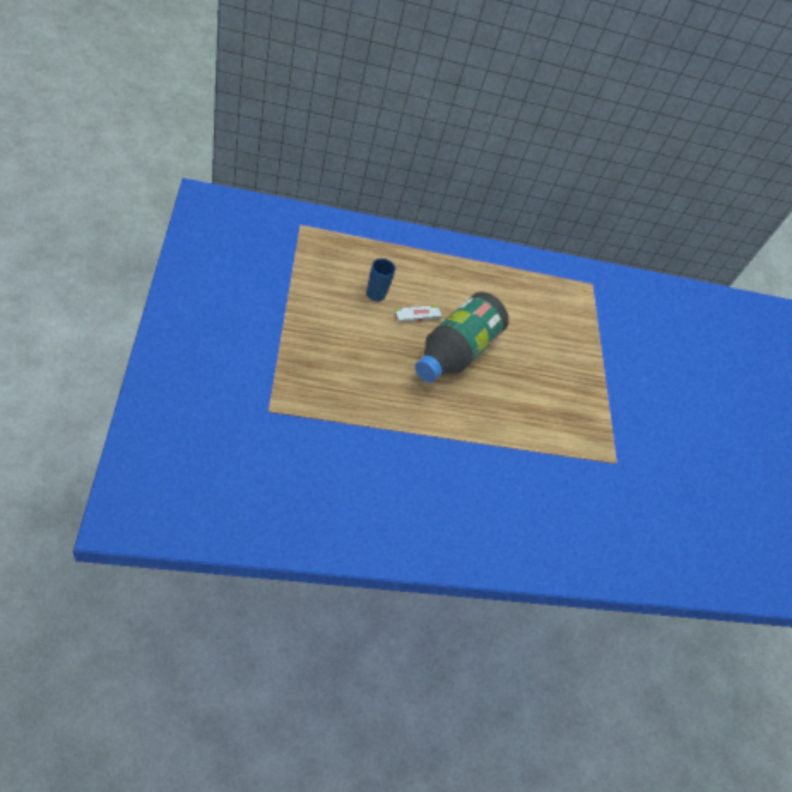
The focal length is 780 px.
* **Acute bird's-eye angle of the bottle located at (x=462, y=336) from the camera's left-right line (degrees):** 51
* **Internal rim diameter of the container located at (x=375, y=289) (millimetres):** 28
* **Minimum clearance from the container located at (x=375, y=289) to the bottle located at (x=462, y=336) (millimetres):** 83
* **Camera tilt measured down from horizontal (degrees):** 54
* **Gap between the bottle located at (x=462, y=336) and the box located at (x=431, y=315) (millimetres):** 18
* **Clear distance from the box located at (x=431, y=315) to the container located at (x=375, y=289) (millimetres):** 23
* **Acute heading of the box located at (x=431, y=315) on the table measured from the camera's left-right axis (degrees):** 17
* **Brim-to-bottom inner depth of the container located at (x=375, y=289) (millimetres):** 47
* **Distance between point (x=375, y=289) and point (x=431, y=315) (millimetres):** 79
